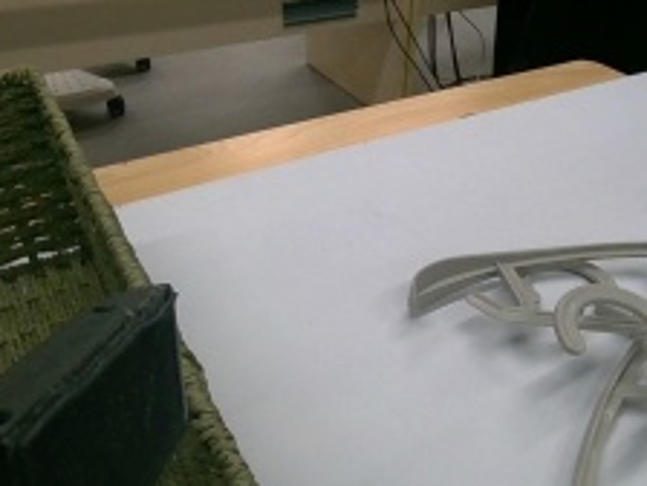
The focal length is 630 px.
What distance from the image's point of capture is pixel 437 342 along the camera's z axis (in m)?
0.340

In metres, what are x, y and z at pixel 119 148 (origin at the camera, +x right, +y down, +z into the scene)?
(-0.534, -0.247, 1.752)

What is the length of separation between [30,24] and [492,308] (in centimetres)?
127.5

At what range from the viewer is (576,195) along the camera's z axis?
464 mm

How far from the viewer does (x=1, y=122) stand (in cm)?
33.9

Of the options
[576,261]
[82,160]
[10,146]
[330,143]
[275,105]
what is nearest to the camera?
[82,160]

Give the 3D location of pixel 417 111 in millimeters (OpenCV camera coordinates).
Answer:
(93, -128, 612)

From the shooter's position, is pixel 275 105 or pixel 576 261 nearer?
pixel 576 261

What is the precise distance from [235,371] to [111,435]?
254 mm

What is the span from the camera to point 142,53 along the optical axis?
1458 millimetres

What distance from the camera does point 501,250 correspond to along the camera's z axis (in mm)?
409

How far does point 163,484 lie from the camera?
0.262 metres

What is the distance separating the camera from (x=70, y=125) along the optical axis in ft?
6.134

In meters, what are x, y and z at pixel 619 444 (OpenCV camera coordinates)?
(0.142, 0.097, 0.282)

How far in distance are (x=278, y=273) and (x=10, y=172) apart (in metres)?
0.153

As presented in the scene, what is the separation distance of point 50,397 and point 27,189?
326 millimetres

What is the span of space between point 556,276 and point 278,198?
200 millimetres

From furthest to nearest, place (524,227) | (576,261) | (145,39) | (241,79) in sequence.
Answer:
(241,79) → (145,39) → (524,227) → (576,261)

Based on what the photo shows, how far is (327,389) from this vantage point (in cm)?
31.6

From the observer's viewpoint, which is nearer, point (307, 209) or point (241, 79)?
point (307, 209)

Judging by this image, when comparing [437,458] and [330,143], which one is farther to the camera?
[330,143]

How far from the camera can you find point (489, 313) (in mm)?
346

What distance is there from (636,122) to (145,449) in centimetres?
59.5
